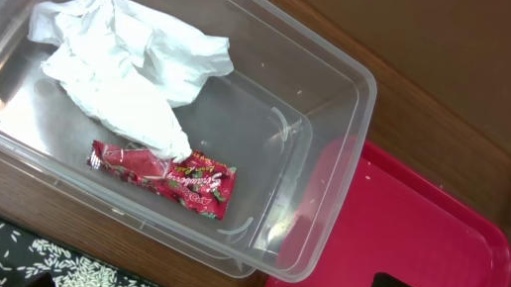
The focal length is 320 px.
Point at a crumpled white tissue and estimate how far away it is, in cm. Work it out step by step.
Pixel: (130, 65)
Opposite edges: (31, 15), (195, 98)
Size in the image = √((195 − 31)² + (98 − 15)²) = 184 px
Real size ≈ 15.7 cm
Depth = focal length × real size / size in the image = 320 × 15.7 / 184 = 27.3 cm
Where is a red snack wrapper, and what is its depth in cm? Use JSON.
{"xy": [165, 175], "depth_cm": 29.0}
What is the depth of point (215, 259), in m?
0.310
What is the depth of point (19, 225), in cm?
26.8
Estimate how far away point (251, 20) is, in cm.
26.3
